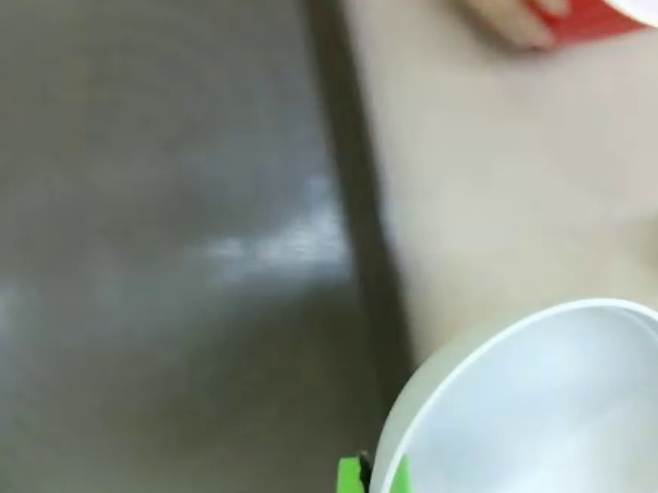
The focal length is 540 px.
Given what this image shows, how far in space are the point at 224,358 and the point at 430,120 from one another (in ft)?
0.556

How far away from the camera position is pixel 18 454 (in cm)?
24.4

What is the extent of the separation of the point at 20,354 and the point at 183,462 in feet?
0.339

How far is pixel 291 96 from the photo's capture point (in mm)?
278

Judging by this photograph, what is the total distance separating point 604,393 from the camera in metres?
0.147

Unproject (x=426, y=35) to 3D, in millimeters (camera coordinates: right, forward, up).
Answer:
(55, 291, 121)

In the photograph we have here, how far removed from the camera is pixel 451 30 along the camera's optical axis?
0.293 meters

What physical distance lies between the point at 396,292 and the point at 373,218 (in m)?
0.042

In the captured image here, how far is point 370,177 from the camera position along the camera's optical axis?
0.284m

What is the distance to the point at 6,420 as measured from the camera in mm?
242

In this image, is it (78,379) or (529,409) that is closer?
(529,409)

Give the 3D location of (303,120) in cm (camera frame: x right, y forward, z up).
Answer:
(-1.3, 28.1, 6.6)

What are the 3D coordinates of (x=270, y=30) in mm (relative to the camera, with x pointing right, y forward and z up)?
(-31, 273, 115)

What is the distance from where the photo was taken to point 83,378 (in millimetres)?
253

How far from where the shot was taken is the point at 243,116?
27.0 centimetres

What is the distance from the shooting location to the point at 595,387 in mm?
146

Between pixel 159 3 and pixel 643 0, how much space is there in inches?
9.15

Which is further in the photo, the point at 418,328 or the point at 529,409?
the point at 418,328

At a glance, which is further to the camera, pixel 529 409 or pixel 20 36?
pixel 20 36

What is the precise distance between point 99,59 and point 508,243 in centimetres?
24.3

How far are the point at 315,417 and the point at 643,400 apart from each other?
0.594 feet
